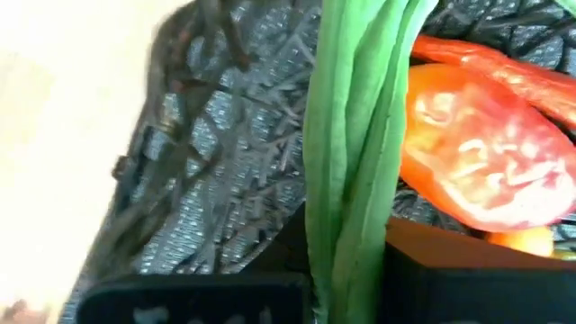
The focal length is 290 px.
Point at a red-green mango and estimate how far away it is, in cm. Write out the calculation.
Position in the image: (478, 171)
Edges: (483, 230), (498, 83)
Size in pixels = sqrt((498 - 483)^2 + (230 - 83)^2) = 148 px
Actual size ≈ 6.8 cm
Distance from the camera = focal length * actual size / size in pixels = 290 * 6.8 / 148 = 13.3 cm
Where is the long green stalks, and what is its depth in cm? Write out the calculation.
Position in the image: (351, 135)
Edges: (303, 147), (399, 165)
Size in pixels = sqrt((399 - 303)^2 + (165 - 147)^2) = 98 px
Actual size ≈ 2.4 cm
Distance from the camera = focal length * actual size / size in pixels = 290 * 2.4 / 98 = 7.1 cm
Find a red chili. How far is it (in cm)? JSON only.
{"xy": [486, 58], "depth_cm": 14.2}
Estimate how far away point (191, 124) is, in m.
0.169
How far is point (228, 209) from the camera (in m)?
0.188
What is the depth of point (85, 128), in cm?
16.2
